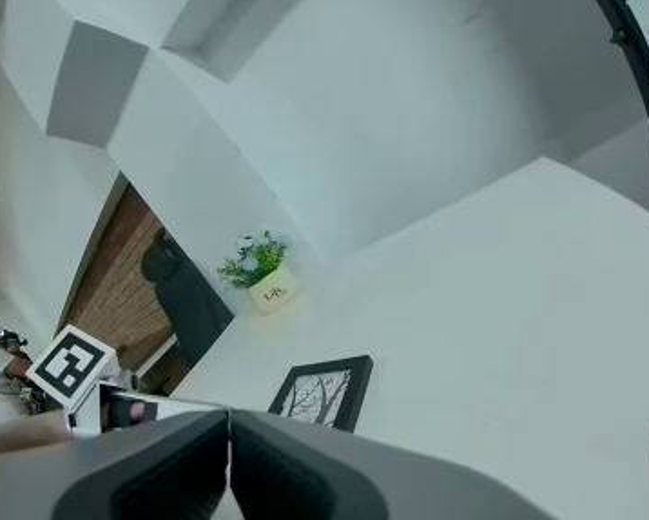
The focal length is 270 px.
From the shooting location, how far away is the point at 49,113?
0.493m

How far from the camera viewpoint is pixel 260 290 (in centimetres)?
59.5

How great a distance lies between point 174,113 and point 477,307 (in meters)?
0.746

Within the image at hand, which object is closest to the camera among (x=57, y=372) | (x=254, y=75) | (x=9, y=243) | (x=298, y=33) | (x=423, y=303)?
(x=57, y=372)

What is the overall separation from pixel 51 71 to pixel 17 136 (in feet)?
3.825

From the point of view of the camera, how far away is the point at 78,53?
0.419 meters

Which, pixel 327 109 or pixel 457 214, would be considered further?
pixel 327 109

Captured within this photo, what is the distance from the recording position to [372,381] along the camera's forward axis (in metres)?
0.281

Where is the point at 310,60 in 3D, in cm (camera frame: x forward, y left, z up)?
(63.5, 0.6, 50.6)

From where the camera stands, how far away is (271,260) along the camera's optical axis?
59.5 cm

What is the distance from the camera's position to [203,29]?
60.7 cm

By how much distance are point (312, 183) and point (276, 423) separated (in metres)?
0.759

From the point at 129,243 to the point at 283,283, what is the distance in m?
1.122

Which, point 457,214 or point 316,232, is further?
point 316,232

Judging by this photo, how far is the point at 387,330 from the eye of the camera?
34.5 centimetres

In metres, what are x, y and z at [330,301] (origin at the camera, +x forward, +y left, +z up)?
(0.506, -0.013, -0.075)

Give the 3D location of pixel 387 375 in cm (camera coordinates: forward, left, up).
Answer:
(27.7, -6.8, -11.7)

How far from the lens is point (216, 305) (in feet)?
2.960

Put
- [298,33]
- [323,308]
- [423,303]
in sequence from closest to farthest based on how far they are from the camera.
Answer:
[423,303]
[323,308]
[298,33]

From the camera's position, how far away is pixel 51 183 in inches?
38.79

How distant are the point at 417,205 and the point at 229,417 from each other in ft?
2.443

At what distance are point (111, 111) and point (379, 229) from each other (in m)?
0.876

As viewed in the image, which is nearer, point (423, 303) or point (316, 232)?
point (423, 303)
